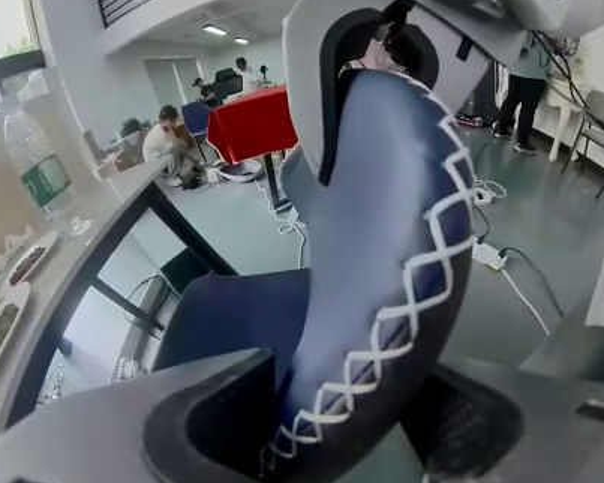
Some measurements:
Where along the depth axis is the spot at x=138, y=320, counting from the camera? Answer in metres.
0.949 metres
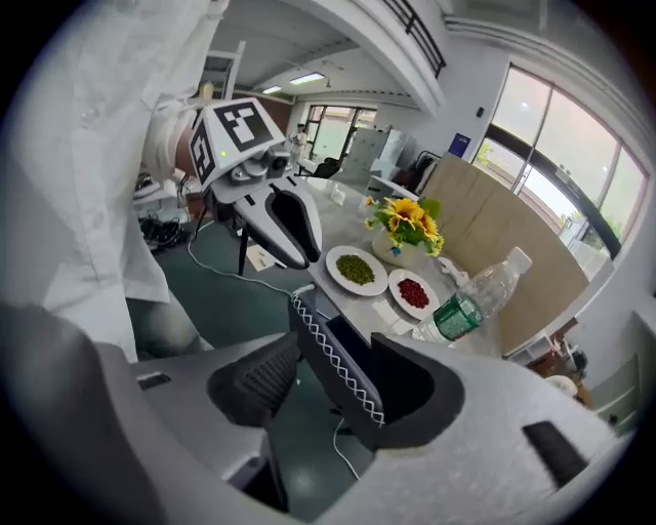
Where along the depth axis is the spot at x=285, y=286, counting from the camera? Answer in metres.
1.148 metres
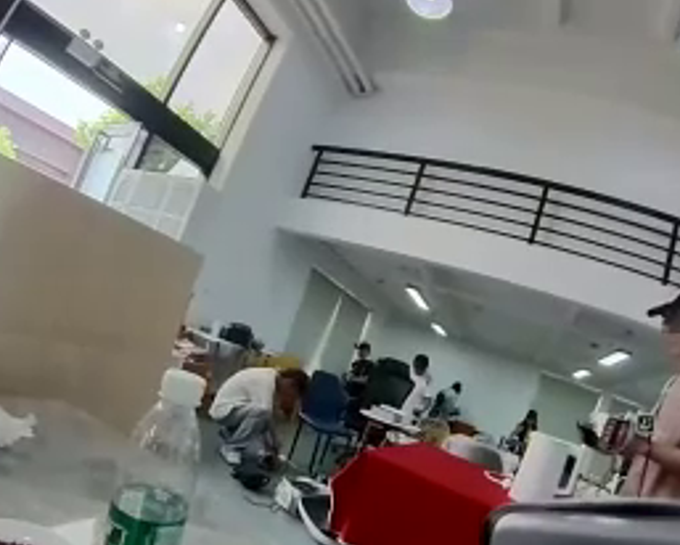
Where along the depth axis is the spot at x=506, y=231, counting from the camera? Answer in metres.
4.391 metres
